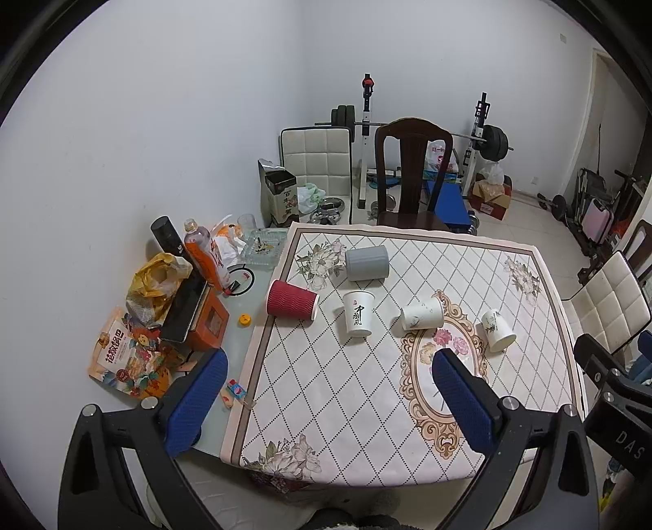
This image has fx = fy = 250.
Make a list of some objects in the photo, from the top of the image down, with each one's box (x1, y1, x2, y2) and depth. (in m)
barbell: [315, 105, 513, 162]; 1.539 m
dark wooden chair: [375, 118, 453, 232]; 1.082 m
white cushioned chair: [280, 127, 352, 197]; 1.344 m
cardboard box: [258, 159, 300, 227]; 1.147 m
cardboard box: [469, 173, 512, 220]; 1.904 m
black cylindrical bottle: [150, 216, 203, 279]; 0.484 m
orange bottle: [184, 219, 229, 290]; 0.536 m
gray cup: [345, 245, 390, 281]; 0.608 m
yellow plastic bag: [126, 252, 192, 328]; 0.465 m
red paper cup: [267, 280, 319, 320]; 0.551 m
white paper cup: [343, 290, 375, 337]; 0.542 m
white paper cup: [401, 297, 444, 331]; 0.518 m
colorful snack bag: [88, 308, 183, 399]; 0.387 m
white paper cup: [481, 309, 516, 353]; 0.460 m

